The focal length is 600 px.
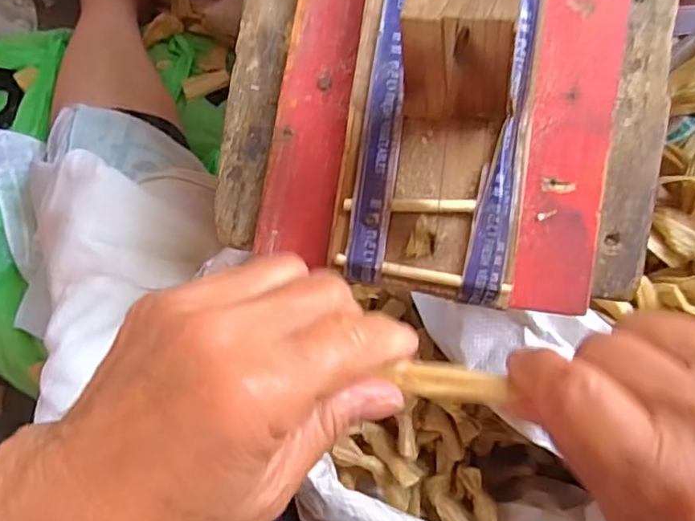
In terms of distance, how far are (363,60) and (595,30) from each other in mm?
119

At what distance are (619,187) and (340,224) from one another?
14.5 cm

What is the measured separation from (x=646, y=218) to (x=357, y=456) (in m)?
0.274

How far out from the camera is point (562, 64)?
292 mm

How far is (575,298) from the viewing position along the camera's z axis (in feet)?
0.944

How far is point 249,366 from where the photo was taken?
0.175 metres

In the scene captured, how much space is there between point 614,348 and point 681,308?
0.326 meters

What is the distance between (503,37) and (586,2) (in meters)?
0.112

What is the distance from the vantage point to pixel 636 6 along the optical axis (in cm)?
30.3

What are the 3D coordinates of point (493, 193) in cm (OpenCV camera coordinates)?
(6.8, -3.1, 27.0)

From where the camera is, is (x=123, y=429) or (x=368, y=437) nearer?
(x=123, y=429)

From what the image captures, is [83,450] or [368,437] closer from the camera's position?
[83,450]

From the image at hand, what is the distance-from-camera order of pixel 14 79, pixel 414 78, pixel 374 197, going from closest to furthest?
pixel 414 78 → pixel 374 197 → pixel 14 79

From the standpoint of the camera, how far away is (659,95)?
29.8cm

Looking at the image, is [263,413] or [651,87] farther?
[651,87]

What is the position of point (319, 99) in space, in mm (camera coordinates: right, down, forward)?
(-14, -83, 305)

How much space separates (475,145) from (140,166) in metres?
0.319

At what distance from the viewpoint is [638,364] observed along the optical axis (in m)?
0.187

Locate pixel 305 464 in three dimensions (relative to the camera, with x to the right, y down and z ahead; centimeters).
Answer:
(-1.3, 6.7, 20.0)

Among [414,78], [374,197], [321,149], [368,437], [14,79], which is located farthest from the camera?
[14,79]

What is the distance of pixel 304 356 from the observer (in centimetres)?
18.2

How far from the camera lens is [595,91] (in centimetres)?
29.0

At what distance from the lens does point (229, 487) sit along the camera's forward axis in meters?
0.175
